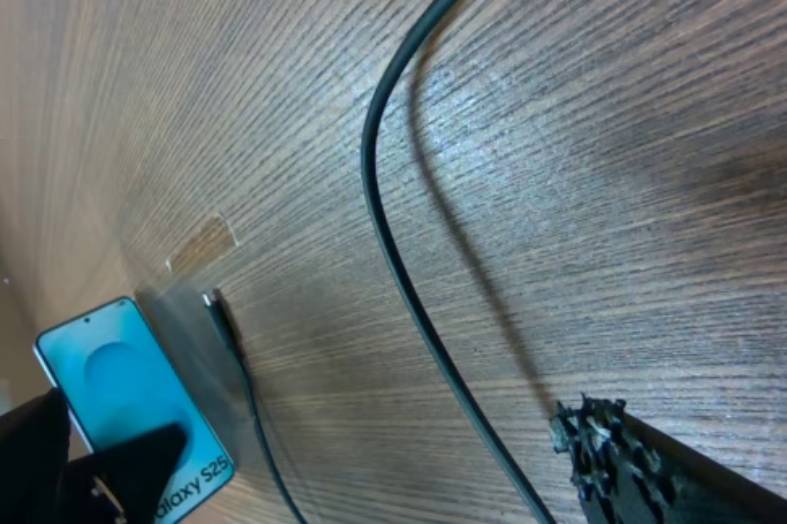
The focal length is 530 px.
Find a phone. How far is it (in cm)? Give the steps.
Location: (106, 363)
Endpoints: (86, 441), (180, 383)
Apparent span = √((180 - 86)² + (441 - 383)²) = 110 px
Real span ≈ 6.5 cm
Distance from the camera = focal length · real span / apparent span = 530 · 6.5 / 110 = 31.3 cm
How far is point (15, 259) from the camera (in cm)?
72.8
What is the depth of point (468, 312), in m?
0.147
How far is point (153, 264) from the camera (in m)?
0.322
